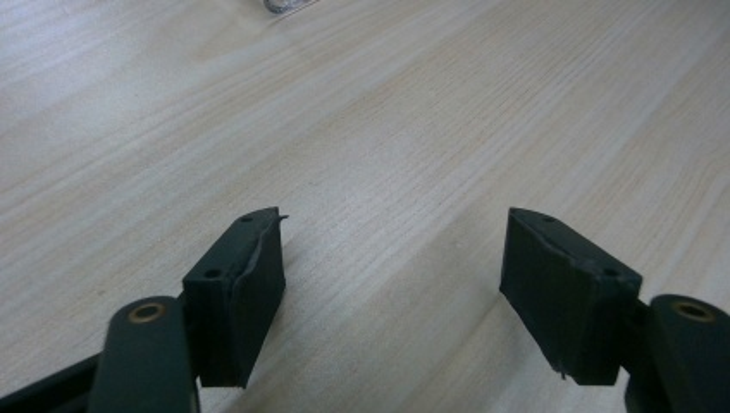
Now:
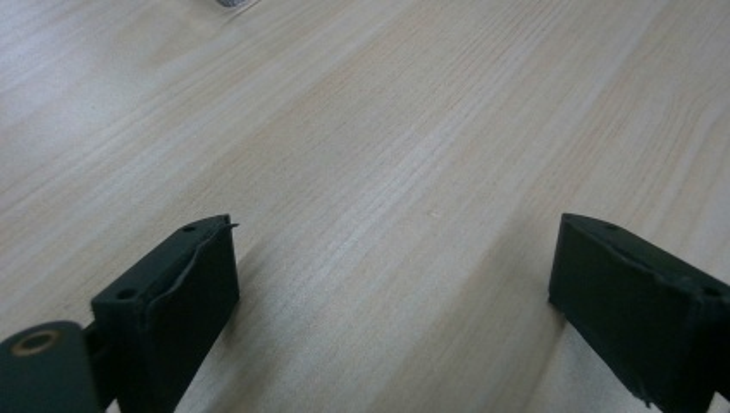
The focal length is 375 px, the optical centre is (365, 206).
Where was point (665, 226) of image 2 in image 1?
[671, 283]
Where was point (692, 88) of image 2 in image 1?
[708, 153]
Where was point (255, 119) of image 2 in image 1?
[295, 128]
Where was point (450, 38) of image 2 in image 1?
[487, 72]
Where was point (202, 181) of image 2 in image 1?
[239, 184]
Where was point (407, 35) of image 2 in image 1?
[447, 63]
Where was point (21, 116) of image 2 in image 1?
[65, 94]
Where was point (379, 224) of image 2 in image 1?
[407, 248]
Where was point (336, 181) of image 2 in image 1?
[369, 200]
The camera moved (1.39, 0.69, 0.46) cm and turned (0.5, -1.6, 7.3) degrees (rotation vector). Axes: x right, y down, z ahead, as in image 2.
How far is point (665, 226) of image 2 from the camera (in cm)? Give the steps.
Match in image 1: (671, 283)
Lens distortion: small
Corrected for the turn = (671, 283) rotated by (-0.5, 1.6, -7.3) degrees = (697, 247)
Shift in x = 697 − 665 = 32 px
Pixels from centre = 697 − 365 = 332 px
Depth = (focal length × move right − pixels from centre × move ahead) / shift = (375 × 1.39 − 332 × 0.46) / 32 = (521.25 − 152.72) / 32 = 368.53 / 32 = 11.5 cm
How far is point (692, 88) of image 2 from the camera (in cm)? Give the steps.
Match in image 1: (708, 153)
Lens distortion: small
Corrected for the turn = (708, 153) rotated by (-0.5, 1.6, -7.3) degrees = (717, 110)
Shift in x = 717 − 692 = 25 px
Pixels from centre = 717 − 365 = 352 px
Depth = (focal length × move right − pixels from centre × move ahead) / shift = (375 × 1.39 − 352 × 0.46) / 25 = (521.25 − 161.92) / 25 = 359.33 / 25 = 14.4 cm
